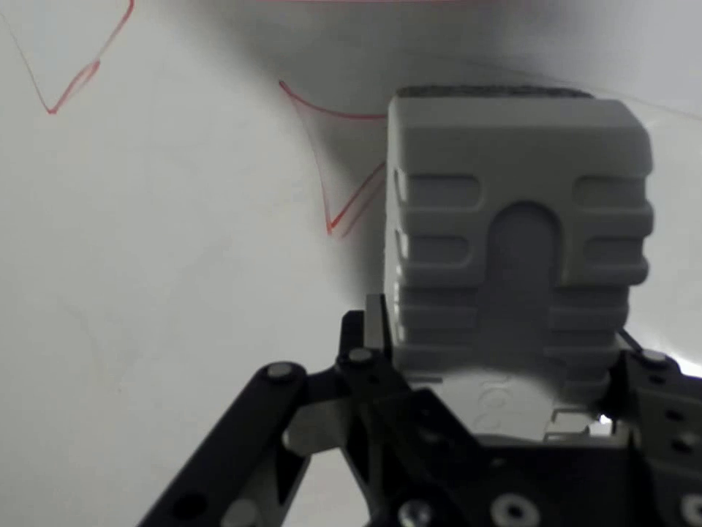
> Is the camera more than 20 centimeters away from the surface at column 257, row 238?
Yes.
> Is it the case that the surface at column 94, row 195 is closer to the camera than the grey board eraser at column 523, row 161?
No.
